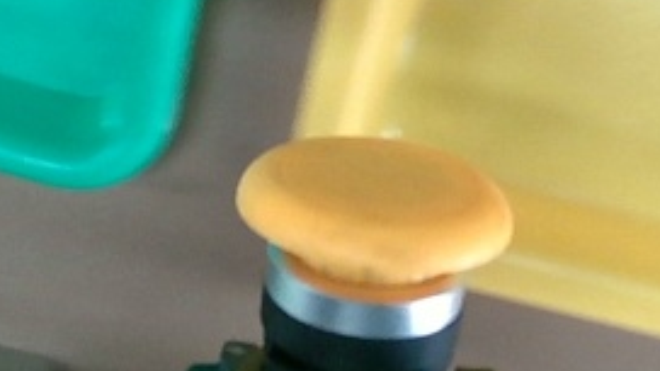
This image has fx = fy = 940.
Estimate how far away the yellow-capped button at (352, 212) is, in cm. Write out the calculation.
True size ≈ 4.0 cm
Edges: (241, 212), (510, 212)
Size in pixels = 510 − 241 = 269 px
Depth = focal length × true size ÷ size in pixels = 940 × 4.0 ÷ 269 = 14.0 cm
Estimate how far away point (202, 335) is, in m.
0.306
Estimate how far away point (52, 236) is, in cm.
29.9
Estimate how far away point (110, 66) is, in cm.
28.3
